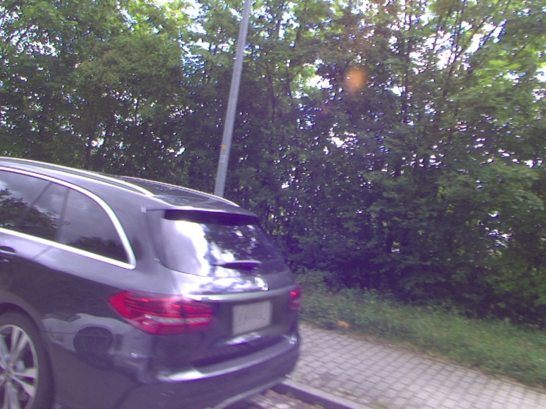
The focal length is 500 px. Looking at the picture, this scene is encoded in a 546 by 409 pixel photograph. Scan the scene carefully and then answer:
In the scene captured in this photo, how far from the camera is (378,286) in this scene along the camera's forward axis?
823cm

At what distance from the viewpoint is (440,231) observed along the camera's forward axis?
270 inches

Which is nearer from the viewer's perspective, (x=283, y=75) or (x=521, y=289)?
(x=521, y=289)

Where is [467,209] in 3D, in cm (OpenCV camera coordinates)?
(264, 6, 667)

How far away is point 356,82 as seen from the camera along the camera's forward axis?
8.20 meters

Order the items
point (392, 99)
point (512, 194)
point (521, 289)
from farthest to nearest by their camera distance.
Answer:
point (392, 99) > point (521, 289) > point (512, 194)

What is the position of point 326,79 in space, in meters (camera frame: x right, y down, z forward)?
(0.92, -2.07, 8.44)

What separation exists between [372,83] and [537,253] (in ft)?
12.2

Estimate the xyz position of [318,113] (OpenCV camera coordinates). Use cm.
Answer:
(70, -135, 756)

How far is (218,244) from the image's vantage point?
12.8 feet

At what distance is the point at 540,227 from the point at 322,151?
11.2ft

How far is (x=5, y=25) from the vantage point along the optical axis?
10513 mm

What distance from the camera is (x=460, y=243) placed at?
25.0 feet

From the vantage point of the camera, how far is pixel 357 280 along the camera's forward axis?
27.3 feet

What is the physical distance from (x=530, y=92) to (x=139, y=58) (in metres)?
6.16

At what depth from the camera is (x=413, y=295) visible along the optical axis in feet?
24.7

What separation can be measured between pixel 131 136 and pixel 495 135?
6.78 metres

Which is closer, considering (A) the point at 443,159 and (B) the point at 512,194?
(B) the point at 512,194

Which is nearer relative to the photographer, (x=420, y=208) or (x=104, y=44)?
(x=420, y=208)

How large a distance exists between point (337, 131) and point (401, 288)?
255 cm

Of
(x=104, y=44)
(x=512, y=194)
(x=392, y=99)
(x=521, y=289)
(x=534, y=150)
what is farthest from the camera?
(x=104, y=44)

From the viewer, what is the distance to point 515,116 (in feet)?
20.8

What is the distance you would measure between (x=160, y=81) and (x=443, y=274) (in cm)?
552
